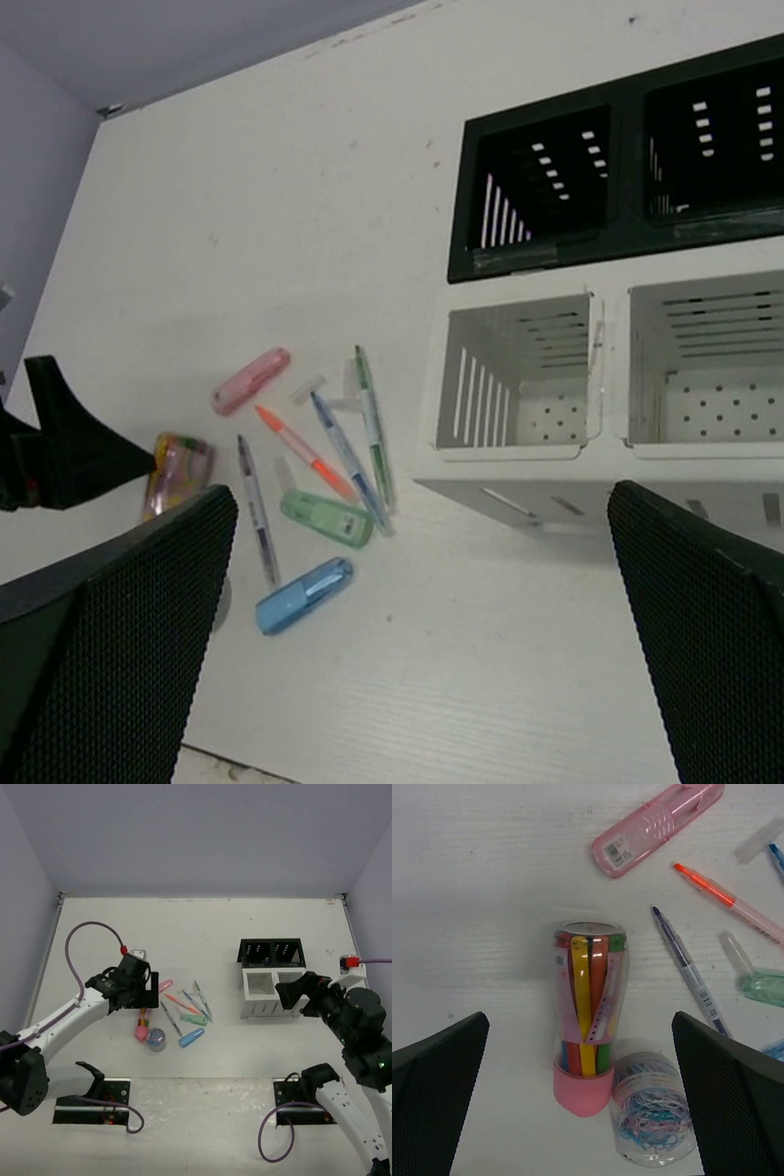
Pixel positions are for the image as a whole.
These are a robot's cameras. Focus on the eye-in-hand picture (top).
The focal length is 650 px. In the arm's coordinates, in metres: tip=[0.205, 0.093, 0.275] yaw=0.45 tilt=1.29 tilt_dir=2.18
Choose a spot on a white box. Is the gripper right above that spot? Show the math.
White box: pixel (522, 474)
Spot straight below the gripper: (656, 580)
Offset right in the picture ≈ -0.028 m
Offset up in the picture ≈ 0.036 m
Picture right, in the arm's axes = (cos(yaw), sin(yaw)) = (cos(0.45), sin(0.45)) = (0.900, 0.435)
Picture up, in the arm's axes = (-sin(yaw), cos(yaw)) = (-0.435, 0.900)
Move = offset right × picture right + offset up × picture up = -0.028 × (0.900, 0.435) + 0.036 × (-0.435, 0.900) = (-0.041, 0.020) m
Target = tip + move = (0.205, 0.093) + (-0.041, 0.020) = (0.164, 0.113) m
Length of the move = √((-0.041)² + 0.020²) = 0.046 m
Lined up (within 0.02 m)? 0.046 ≥ 0.02, so no
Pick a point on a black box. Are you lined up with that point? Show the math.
Black box: pixel (630, 180)
Spot straight below the gripper: (656, 580)
Offset right in the picture ≈ 0.036 m, after correcting for the viewing angle (in raw pixels, the point is left of the landing spot)
Offset up in the picture ≈ 0.174 m
Picture right, in the arm's axes = (cos(yaw), sin(yaw)) = (cos(0.45), sin(0.45)) = (0.900, 0.435)
Picture up, in the arm's axes = (-sin(yaw), cos(yaw)) = (-0.435, 0.900)
Move = offset right × picture right + offset up × picture up = 0.036 × (0.900, 0.435) + 0.174 × (-0.435, 0.900) = (-0.043, 0.172) m
Target = tip + move = (0.205, 0.093) + (-0.043, 0.172) = (0.162, 0.265) m
Length of the move = √((-0.043)² + 0.172²) = 0.177 m
Lined up (within 0.02 m)? 0.177 ≥ 0.02, so no
